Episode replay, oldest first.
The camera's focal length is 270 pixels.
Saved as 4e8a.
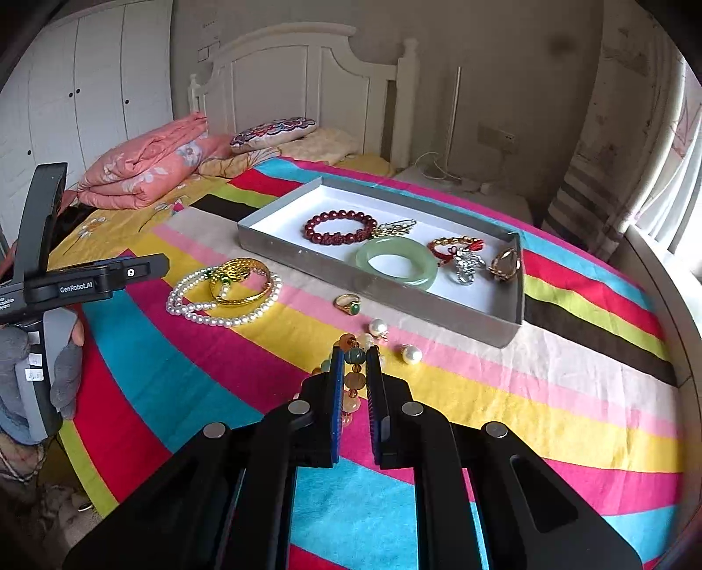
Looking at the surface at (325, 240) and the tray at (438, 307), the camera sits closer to the tray at (438, 307).
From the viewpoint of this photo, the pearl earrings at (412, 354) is 185 millimeters away.
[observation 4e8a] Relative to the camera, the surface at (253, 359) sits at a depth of 188 millimeters.
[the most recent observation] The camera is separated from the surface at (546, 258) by 312 millimeters.
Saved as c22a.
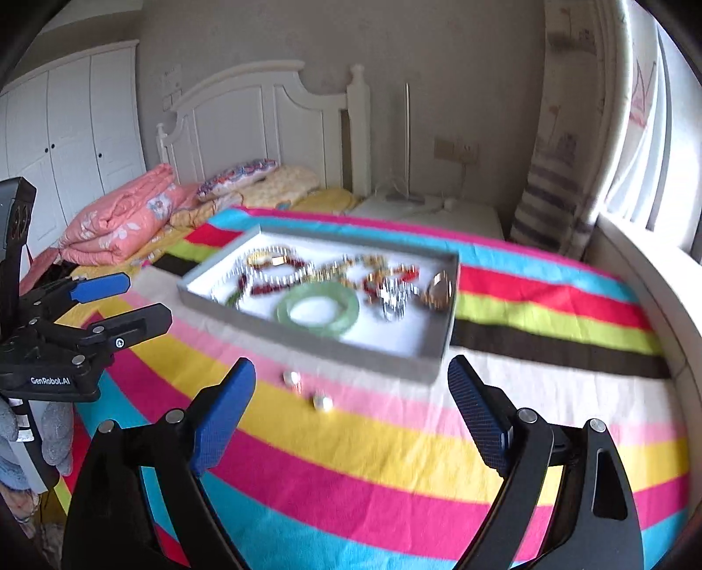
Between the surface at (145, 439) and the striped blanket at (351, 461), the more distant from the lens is the striped blanket at (351, 461).
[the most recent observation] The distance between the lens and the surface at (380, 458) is 152 millimeters.
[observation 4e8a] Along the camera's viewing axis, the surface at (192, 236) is 310 millimeters out.
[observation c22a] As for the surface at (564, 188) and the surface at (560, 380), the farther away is the surface at (564, 188).
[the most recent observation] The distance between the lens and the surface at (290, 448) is 158 millimeters.
